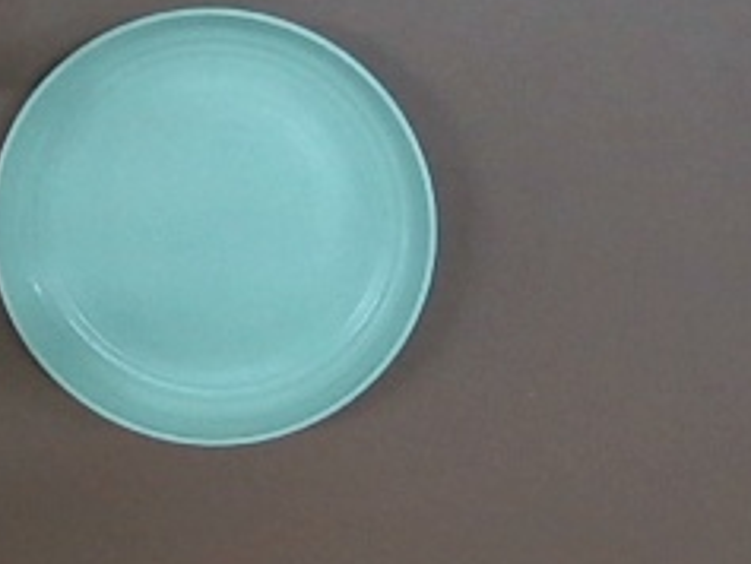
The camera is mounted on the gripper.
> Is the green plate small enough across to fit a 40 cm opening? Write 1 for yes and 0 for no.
1
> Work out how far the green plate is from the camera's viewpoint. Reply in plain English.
About 55.2 cm from the camera.
